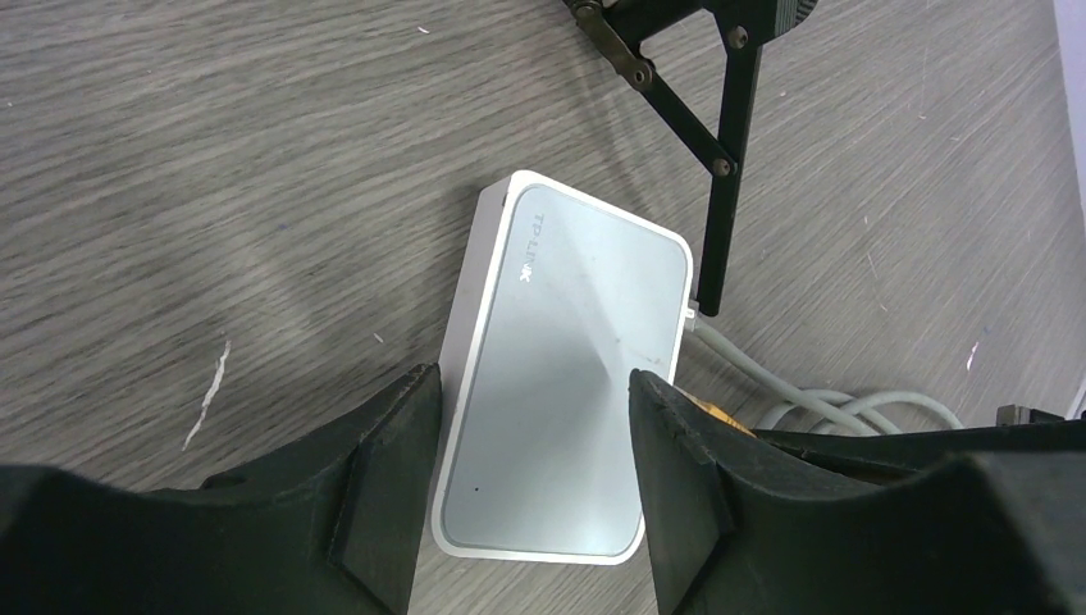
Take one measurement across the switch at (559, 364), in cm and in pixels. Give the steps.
Physical size ≈ 10.1 cm
Endpoints: (515, 559), (597, 198)
Size in pixels = sqrt((597 - 515)^2 + (559 - 198)^2) = 370 px
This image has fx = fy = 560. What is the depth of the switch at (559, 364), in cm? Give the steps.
Depth = focal length * physical size / size in pixels = 560 * 10.1 / 370 = 15.3 cm
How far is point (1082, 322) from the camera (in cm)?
51.9
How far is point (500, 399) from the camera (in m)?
0.143
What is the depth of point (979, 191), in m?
0.383
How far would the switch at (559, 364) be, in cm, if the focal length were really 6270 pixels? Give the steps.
Depth = focal length * physical size / size in pixels = 6270 * 10.1 / 370 = 171.2 cm
